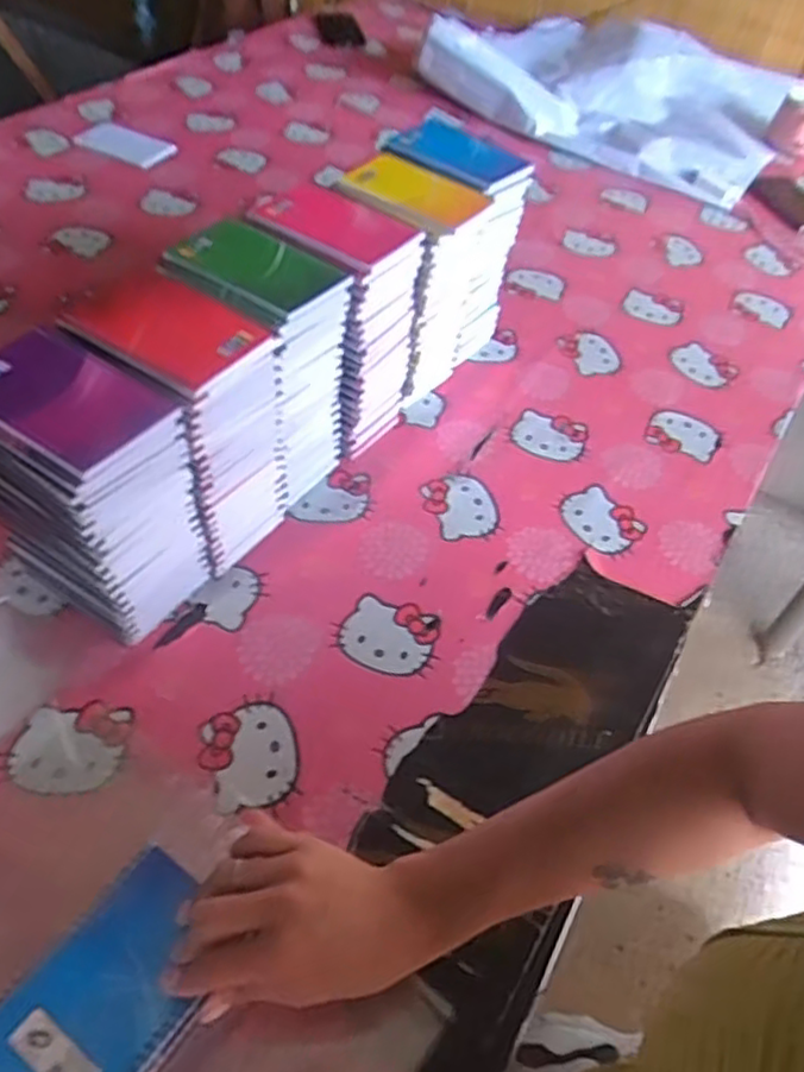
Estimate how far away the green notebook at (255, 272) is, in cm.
61.4
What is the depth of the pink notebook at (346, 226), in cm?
66.4
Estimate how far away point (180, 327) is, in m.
0.541
